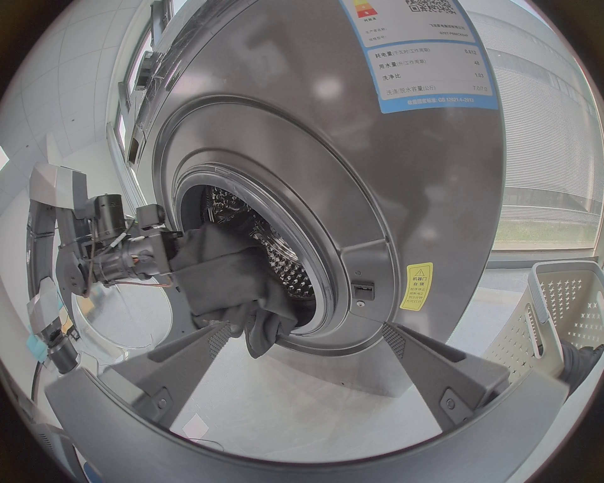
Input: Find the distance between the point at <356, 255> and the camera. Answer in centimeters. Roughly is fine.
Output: About 13 cm from the camera.
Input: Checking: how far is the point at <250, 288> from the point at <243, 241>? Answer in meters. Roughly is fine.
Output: Looks like 0.06 m.
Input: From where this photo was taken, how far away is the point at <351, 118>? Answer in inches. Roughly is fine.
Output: It's roughly 3 in from the lens.
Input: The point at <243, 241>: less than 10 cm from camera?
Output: no
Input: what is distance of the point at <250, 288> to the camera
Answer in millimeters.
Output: The camera is 171 mm from the point at <250, 288>.
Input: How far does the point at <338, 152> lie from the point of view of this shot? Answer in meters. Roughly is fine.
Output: Depth: 0.09 m.
